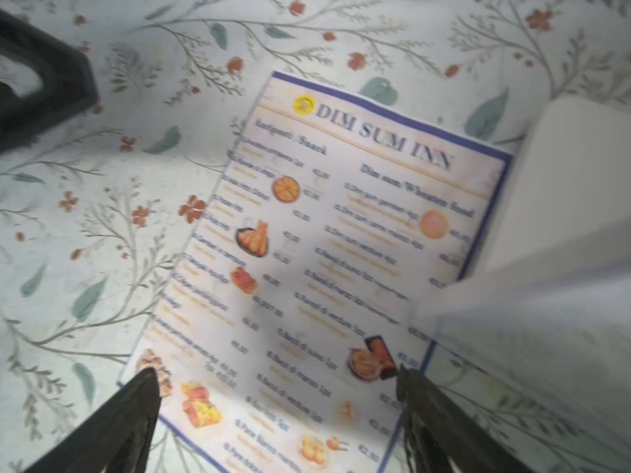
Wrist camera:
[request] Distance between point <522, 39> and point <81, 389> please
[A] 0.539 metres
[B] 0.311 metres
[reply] [B] 0.311 metres
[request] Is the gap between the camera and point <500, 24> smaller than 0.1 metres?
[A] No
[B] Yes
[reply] [A] No
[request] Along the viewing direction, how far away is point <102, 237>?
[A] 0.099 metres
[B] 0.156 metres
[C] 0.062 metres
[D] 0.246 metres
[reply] [B] 0.156 metres
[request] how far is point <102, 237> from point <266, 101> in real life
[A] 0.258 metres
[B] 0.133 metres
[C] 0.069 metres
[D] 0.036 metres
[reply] [B] 0.133 metres
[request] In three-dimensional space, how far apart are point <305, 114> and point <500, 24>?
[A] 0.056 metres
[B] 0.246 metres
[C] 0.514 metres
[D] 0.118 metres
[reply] [D] 0.118 metres
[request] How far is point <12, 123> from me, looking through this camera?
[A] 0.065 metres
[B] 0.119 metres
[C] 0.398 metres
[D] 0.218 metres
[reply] [A] 0.065 metres
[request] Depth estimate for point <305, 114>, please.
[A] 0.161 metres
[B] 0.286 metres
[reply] [A] 0.161 metres
